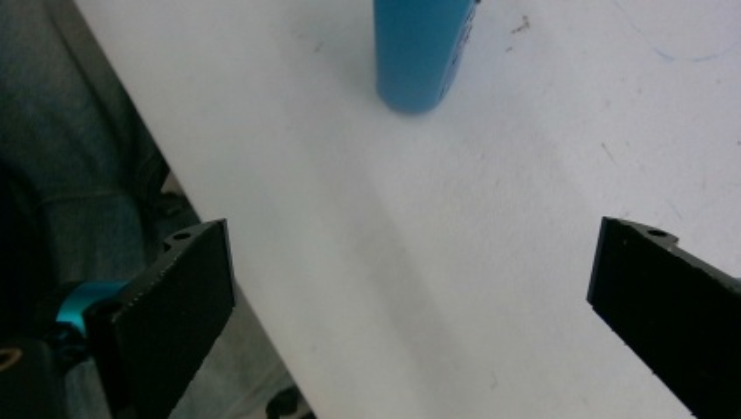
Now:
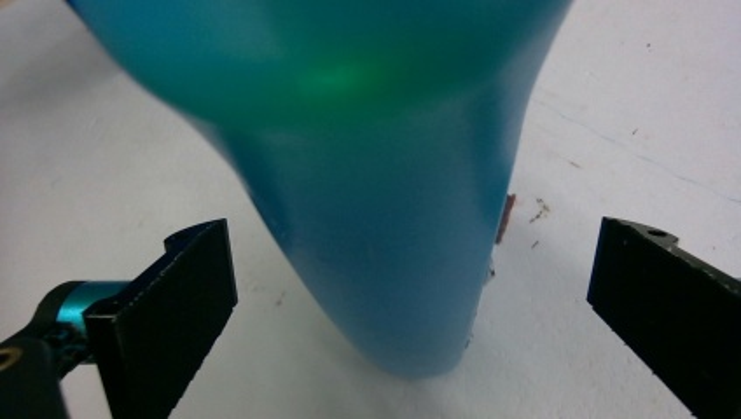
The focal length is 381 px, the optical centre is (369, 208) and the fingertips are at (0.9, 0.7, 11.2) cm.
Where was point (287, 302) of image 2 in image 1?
[323, 50]
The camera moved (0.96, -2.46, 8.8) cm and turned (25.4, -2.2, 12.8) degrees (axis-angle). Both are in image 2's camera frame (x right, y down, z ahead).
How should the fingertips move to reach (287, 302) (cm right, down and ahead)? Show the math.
In image 1: (323, 50)
Lens distortion: small
Without the rotation = (323, 50) rotated by (-25.4, 2.2, -12.8) degrees = (327, 237)
Shift in y = 237 - 302 = -65 px
Pixels from centre = 237 - 208 = 29 px
Depth = (focal length * move down - pixels from centre * move ahead) / shift = (381 * (-2.46) - 29 * 8.8) / (-65) = (-937.26 - 255.2) / (-65) = -1192.46 / (-65) = 18.3 cm
Right of the camera = (x - centre x) * depth / focal length = (287 - 369) * 18.3 / 381 = -3.9 cm
Down from the camera = (y - centre y) * depth / focal length = (302 - 208) * 18.3 / 381 = 4.5 cm
Offset = (right, down, depth) - fingertips = (-3.9, 4.5, 18.3) - (0.9, 0.7, 11.2) = (-4.8, 3.8, 7.1) cm
Between the fingers? no
